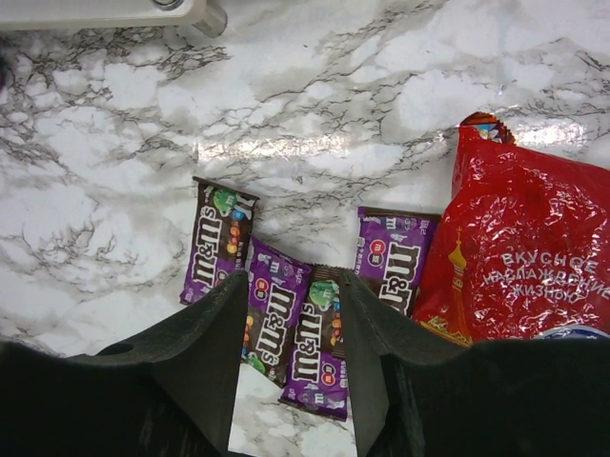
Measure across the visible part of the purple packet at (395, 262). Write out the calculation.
Actual span: about 5.1 cm
Opposite edges: (356, 257), (423, 266)
Span in the image = sqrt((423 - 356)^2 + (266 - 257)^2) = 68 px
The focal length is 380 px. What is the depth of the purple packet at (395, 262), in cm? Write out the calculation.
Distance = focal length * actual span / span in the image = 380 * 5.1 / 68 = 28.5 cm
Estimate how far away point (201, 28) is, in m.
0.300
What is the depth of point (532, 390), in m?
0.030
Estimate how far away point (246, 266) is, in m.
0.332
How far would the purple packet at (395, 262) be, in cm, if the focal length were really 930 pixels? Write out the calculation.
Distance = focal length * actual span / span in the image = 930 * 5.1 / 68 = 69.8 cm
